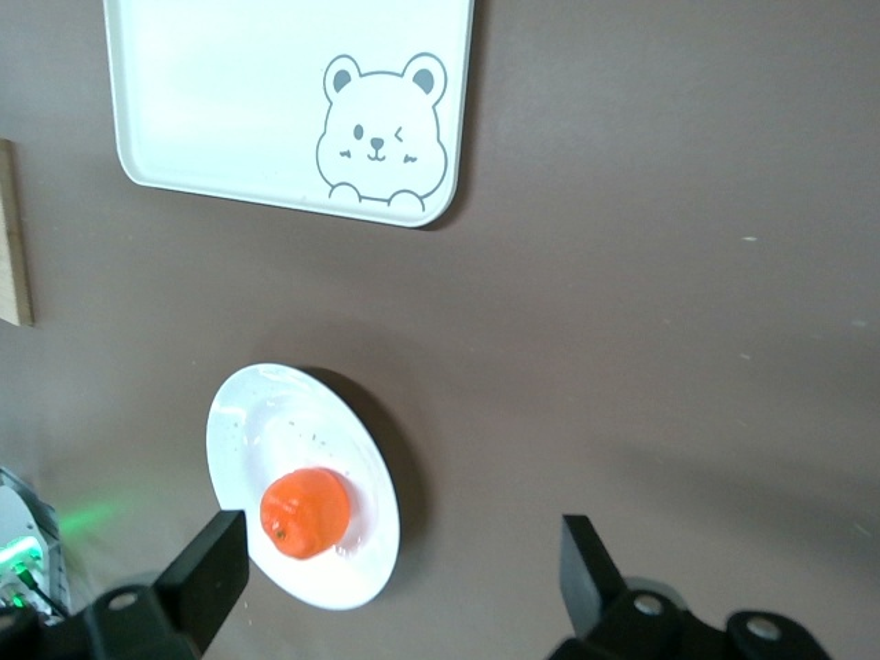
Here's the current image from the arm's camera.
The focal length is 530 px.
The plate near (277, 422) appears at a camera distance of 19 inches.
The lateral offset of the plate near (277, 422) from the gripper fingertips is 5 inches to the left.
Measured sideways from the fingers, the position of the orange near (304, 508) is 4 inches to the left.
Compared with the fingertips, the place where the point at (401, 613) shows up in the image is lower.
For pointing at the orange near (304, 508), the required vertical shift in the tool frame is down.
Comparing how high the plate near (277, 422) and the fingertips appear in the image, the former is higher.
